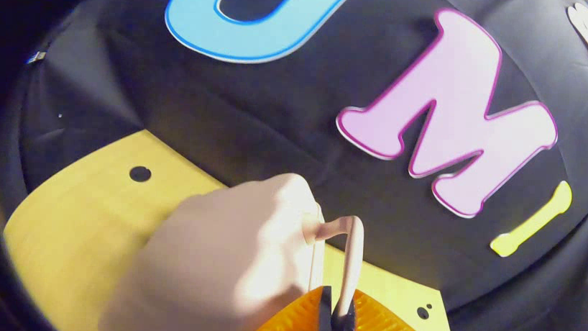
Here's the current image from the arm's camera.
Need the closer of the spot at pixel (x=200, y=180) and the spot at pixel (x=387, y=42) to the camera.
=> The spot at pixel (x=387, y=42)
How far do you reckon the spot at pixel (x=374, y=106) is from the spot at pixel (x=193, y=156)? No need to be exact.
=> ~429 millimetres
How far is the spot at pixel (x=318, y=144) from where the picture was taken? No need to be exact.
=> ~367 millimetres
